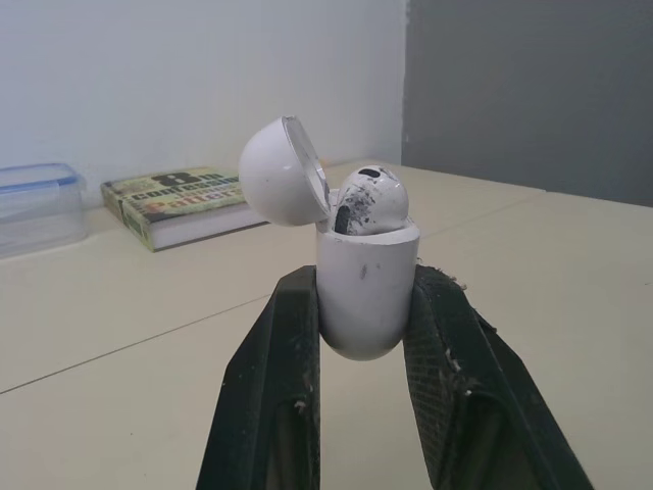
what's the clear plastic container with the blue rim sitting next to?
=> it's next to a thick book on the table.
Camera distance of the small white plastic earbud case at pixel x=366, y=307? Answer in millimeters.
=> 76 millimeters.
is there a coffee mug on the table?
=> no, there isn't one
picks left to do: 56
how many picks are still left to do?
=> there are 56 picks left to do.
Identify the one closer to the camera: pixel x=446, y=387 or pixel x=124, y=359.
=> Pixel x=446, y=387.
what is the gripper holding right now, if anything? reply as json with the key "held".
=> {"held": "white earbud case"}
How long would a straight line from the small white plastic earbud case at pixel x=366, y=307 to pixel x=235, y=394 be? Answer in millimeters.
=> 28 millimeters.
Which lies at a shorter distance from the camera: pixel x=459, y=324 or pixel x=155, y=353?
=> Pixel x=459, y=324.
